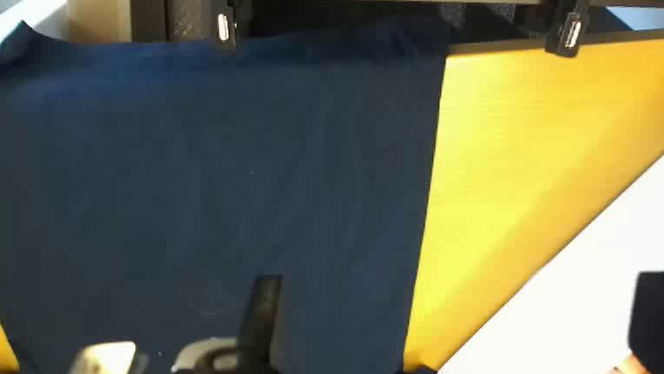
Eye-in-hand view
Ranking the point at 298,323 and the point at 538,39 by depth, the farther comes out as the point at 298,323.
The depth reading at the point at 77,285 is 0.660 meters.
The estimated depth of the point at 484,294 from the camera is 0.651 meters.
